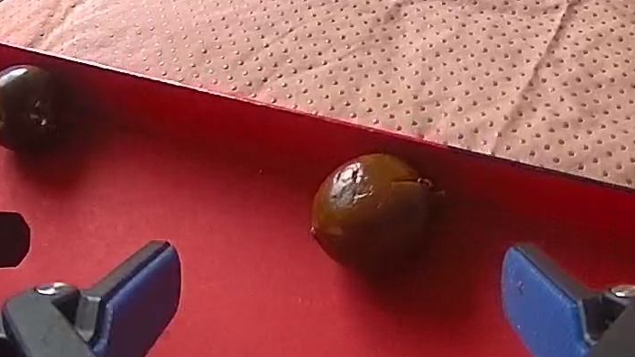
Vertically in the frame, which direction is the tray located at column 208, row 217 from the smaller fruit located at column 23, row 109: down or up?
Down
In the image, to move the smaller fruit located at column 23, row 109 to the larger fruit located at column 372, row 215, is the direction down or up?
Down
In the photo, does the larger fruit located at column 372, row 215 lie right or left of the smaller fruit located at column 23, row 109?
Right
In the wrist camera image, does the tray located at column 208, row 217 need to be moved right or left to be at the larger fruit located at column 372, row 215?
Right
